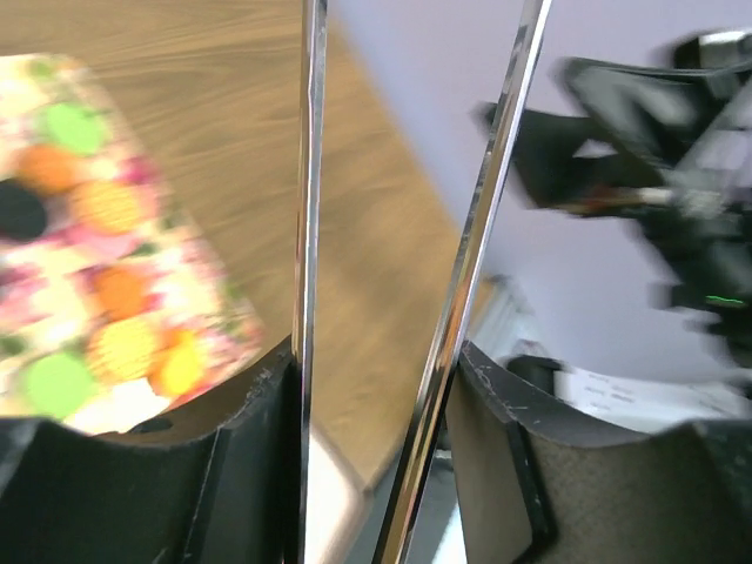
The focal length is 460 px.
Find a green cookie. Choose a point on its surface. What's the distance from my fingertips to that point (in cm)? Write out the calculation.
Where the fingertips would meet: pixel (374, 340), depth: about 14.9 cm
Green cookie: pixel (59, 382), depth: about 30.9 cm
Forward = object depth - fingertip depth = 30.9 - 14.9 = 16.0 cm
Right of the fingertips: about -21.7 cm
Down from the fingertips: about 4.8 cm
Straight-line distance = sqrt(forward^2 + right^2 + down^2) = sqrt(16.0^2 + (-21.7)^2 + 4.8^2) = 27.4 cm
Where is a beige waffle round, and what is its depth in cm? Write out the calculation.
Location: (123, 349)
Edges: (117, 322), (131, 379)
Size in pixels = sqrt((131 - 117)^2 + (379 - 322)^2) = 59 px
Real size: about 4.4 cm
Depth = focal length * real size / size in pixels = 460 * 4.4 / 59 = 34.3 cm
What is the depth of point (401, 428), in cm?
54.5
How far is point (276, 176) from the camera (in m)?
0.525
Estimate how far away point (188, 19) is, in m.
0.502
